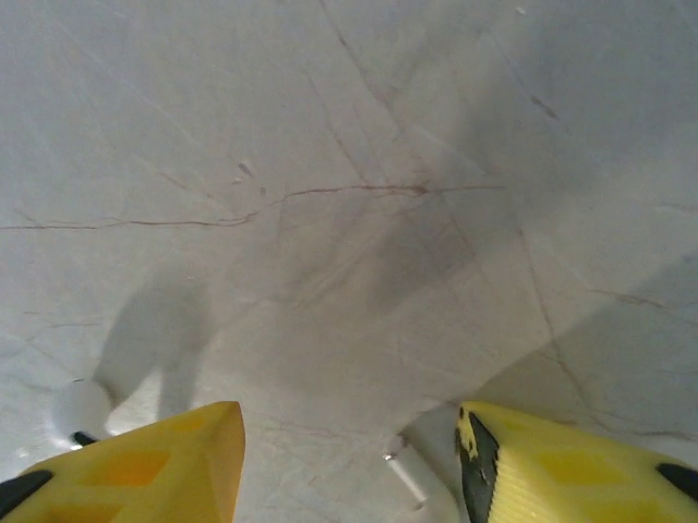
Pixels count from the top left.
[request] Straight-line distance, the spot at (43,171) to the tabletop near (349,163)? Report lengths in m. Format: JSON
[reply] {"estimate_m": 0.076}
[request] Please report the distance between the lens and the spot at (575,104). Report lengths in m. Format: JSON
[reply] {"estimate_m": 0.066}
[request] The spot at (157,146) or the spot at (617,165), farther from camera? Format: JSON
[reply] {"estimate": "spot at (157,146)"}
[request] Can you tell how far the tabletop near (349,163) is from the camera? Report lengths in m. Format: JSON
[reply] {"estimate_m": 0.079}
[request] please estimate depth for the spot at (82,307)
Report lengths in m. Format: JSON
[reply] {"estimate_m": 0.113}
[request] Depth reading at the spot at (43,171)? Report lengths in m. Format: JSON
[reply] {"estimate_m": 0.101}
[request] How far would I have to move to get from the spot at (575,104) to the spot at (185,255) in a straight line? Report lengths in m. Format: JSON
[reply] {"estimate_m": 0.082}
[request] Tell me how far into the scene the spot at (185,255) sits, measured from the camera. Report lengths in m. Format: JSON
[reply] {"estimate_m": 0.097}
